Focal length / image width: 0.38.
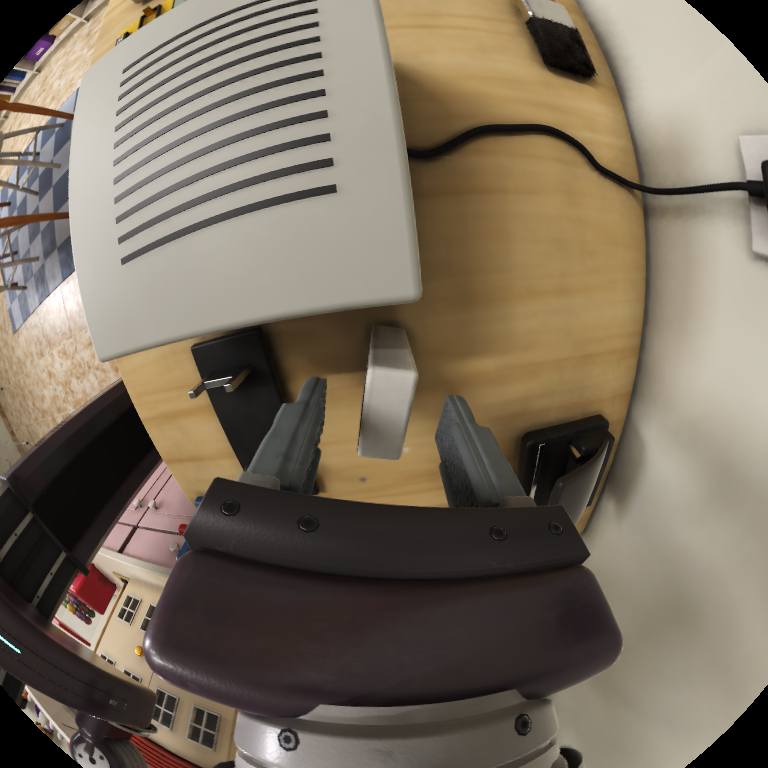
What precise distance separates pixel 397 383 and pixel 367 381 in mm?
14

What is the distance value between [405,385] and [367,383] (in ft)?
0.059

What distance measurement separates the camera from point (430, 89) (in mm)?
134

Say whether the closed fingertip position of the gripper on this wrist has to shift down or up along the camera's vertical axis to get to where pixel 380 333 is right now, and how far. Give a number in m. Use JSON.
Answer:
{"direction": "up", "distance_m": 0.047}

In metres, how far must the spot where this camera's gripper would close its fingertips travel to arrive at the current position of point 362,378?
0.082

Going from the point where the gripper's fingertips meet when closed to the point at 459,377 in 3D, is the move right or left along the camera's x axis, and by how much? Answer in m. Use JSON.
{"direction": "right", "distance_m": 0.061}

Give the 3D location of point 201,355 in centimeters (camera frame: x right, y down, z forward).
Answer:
(-14.8, -2.3, 20.7)

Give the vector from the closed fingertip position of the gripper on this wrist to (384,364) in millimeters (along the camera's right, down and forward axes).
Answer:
(0, -23, -12)

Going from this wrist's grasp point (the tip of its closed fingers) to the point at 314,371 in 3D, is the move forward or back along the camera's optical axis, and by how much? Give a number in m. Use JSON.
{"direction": "forward", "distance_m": 0.075}

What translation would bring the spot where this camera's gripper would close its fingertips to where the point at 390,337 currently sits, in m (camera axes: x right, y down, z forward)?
(0.004, -0.043, 0.032)

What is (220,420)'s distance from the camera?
9.17 inches

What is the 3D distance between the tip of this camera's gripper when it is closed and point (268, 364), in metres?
0.110

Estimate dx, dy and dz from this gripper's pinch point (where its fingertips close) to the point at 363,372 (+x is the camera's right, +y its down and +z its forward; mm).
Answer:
(-16, -23, 76)

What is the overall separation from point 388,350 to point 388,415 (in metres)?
0.037

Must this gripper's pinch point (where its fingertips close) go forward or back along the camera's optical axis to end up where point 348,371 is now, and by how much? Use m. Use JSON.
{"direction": "forward", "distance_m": 0.075}

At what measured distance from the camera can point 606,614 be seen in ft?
0.116

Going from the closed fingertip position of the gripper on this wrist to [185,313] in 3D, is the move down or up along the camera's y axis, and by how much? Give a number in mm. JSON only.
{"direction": "up", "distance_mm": 42}

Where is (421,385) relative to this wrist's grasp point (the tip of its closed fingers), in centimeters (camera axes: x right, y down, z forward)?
(3.0, -1.2, 8.1)

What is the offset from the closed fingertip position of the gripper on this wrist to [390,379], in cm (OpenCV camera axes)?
(0.3, -1.6, -1.5)

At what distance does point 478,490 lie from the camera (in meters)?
0.089
